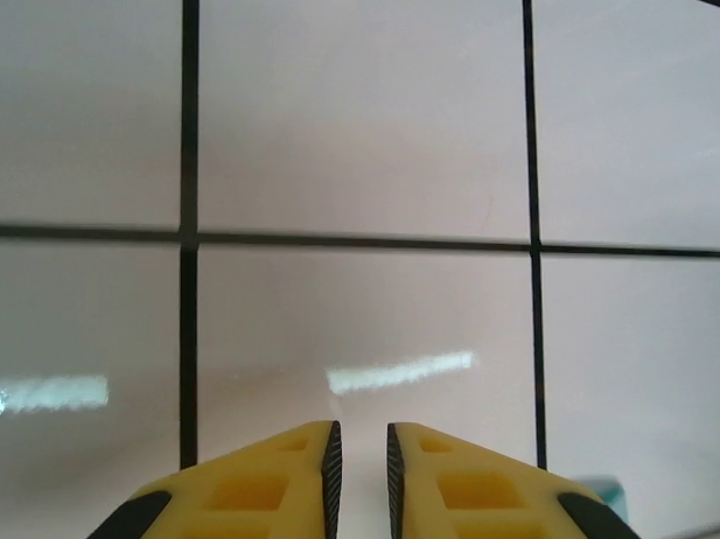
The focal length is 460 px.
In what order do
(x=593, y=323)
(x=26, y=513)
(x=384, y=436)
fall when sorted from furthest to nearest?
(x=593, y=323) → (x=384, y=436) → (x=26, y=513)

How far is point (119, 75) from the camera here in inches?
4.01

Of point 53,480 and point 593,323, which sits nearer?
point 53,480

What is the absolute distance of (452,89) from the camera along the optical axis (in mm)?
133

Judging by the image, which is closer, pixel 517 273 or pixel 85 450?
pixel 85 450

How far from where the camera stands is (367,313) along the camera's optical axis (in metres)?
0.12

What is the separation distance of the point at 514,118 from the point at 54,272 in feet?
0.42

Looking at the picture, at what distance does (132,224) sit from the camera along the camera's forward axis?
0.332ft

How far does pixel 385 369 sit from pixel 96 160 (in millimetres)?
84

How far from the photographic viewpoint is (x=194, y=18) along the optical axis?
108 millimetres

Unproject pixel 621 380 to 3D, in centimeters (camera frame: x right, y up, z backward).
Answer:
(8.6, -3.7, -15.1)

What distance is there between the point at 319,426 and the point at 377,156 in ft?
0.23

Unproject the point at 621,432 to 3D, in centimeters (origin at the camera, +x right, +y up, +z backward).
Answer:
(8.6, -5.3, -15.0)

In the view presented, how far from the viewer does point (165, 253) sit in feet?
0.34

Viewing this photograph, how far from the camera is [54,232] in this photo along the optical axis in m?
0.10

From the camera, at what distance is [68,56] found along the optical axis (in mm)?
98

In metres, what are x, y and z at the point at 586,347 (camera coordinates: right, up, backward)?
(0.072, -0.025, -0.146)

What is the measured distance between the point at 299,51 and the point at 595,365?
12.9cm

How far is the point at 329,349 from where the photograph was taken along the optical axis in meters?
0.12

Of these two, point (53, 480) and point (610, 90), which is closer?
point (53, 480)

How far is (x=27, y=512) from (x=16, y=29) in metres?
0.10

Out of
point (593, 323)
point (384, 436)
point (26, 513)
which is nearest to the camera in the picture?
point (26, 513)
